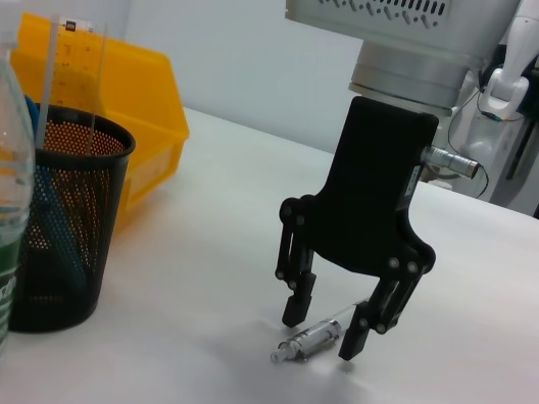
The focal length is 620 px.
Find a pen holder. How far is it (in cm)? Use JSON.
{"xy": [77, 190], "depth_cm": 31.0}
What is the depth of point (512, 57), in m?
1.750
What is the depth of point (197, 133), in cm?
76.0
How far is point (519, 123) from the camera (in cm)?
184.4
